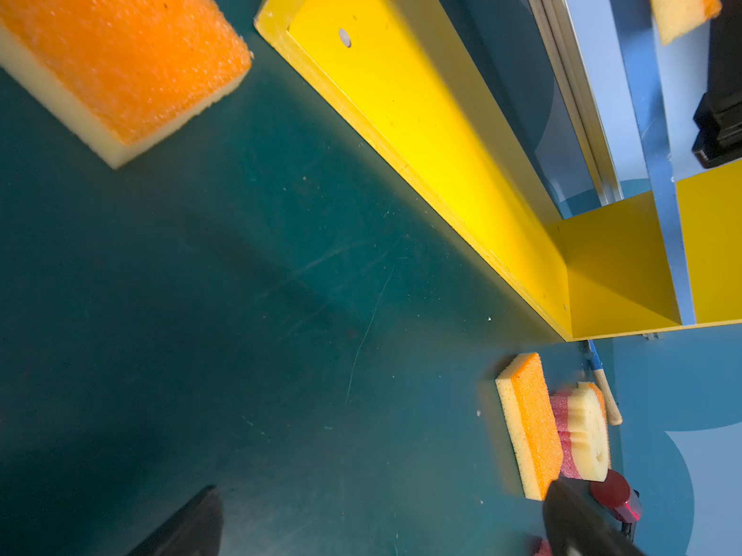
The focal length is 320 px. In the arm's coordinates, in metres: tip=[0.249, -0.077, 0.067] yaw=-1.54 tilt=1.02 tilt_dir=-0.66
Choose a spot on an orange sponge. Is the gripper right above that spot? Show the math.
Orange sponge: pixel (125, 65)
Spot straight below the gripper: (275, 473)
Gap right in the image ≈ -0.072 m
Gap up in the image ≈ 0.122 m
Image right, in the arm's axes = (cos(yaw), sin(yaw)) = (cos(-1.54), sin(-1.54)) = (0.031, -1.000)
Image up, in the arm's axes = (-sin(yaw), cos(yaw)) = (1.000, 0.031)
Move = gap right * image right + gap up * image up = -0.072 * (0.031, -1.000) + 0.122 * (1.000, 0.031) = (0.120, 0.076) m
New position = tip + move = (0.249, -0.077) + (0.120, 0.076) = (0.369, -0.001) m
Distance to move = sqrt(0.120^2 + 0.076^2) = 0.142 m
Lined up (within 0.02 m)? 0.142 >= 0.02, so no
